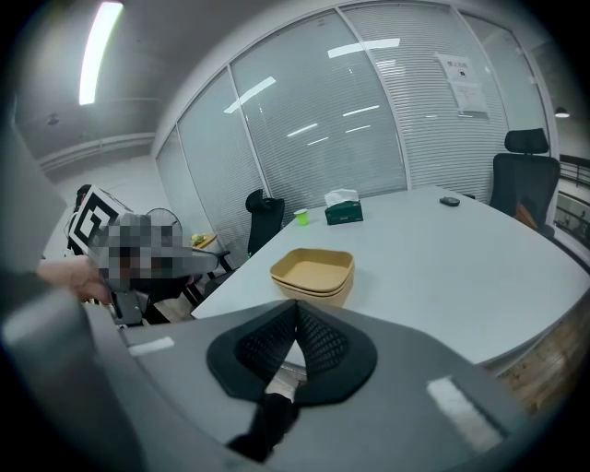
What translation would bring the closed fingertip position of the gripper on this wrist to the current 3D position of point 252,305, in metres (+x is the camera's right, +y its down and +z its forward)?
(-0.097, 0.112, 0.187)

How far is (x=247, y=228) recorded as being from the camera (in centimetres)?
150.0

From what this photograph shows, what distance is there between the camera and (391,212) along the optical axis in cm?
53.0

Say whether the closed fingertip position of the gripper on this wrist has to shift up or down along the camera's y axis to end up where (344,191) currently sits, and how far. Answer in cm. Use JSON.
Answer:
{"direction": "up", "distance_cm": 24.0}

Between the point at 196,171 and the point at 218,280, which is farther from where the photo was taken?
the point at 196,171

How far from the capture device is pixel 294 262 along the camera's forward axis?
358 millimetres

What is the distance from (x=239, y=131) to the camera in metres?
1.053

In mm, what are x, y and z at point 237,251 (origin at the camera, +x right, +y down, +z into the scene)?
(-798, 222, 1763)

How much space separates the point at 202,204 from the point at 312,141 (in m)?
1.633

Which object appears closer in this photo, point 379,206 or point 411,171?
point 379,206

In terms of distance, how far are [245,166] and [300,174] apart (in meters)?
0.552

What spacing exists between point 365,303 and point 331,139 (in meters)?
1.020

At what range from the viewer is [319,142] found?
88.6 cm

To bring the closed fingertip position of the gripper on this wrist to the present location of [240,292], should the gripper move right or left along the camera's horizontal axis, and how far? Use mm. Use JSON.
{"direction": "left", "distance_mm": 151}

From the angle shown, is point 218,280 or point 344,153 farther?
point 344,153

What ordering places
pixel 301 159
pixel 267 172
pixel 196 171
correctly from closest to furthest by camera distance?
pixel 301 159, pixel 267 172, pixel 196 171

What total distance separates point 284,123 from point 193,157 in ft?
4.357

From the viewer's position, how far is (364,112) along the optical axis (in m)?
0.679

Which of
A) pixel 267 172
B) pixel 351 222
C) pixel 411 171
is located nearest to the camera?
pixel 351 222

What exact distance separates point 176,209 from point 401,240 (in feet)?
10.084

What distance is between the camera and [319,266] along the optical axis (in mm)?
317

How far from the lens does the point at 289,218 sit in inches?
49.51

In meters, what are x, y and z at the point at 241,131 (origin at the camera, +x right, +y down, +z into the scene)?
(-0.513, -0.948, 1.048)

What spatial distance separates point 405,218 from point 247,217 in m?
1.372

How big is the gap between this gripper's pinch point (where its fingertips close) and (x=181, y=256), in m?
0.137

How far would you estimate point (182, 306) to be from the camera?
1558 mm

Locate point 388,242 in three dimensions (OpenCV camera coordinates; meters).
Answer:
(0.258, 0.023, 0.349)
